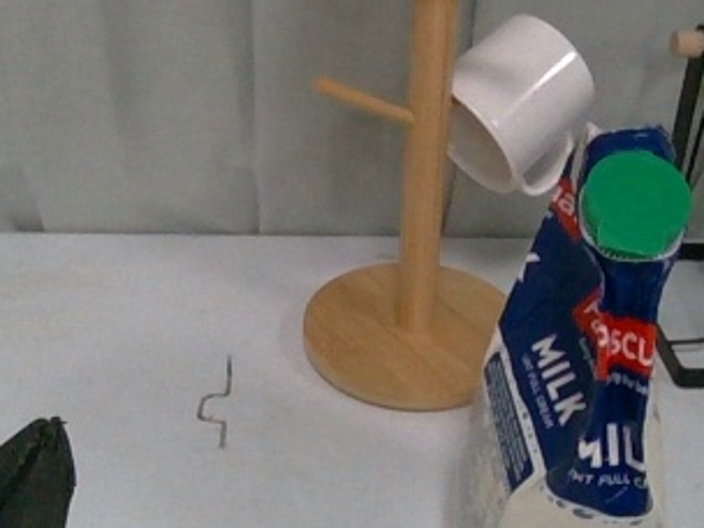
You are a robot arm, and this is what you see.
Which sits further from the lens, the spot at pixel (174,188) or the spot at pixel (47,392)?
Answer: My answer is the spot at pixel (174,188).
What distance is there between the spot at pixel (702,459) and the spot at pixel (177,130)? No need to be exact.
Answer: Around 35 centimetres, point to point.
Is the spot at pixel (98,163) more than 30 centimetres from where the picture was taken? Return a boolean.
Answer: true
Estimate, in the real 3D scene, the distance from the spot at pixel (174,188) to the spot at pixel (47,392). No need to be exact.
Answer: About 16 centimetres.
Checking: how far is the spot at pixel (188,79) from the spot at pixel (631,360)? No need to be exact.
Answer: It's about 35 centimetres.
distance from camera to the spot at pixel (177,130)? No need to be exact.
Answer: About 57 centimetres.
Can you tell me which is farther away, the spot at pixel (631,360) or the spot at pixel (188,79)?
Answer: I'd go with the spot at pixel (188,79).
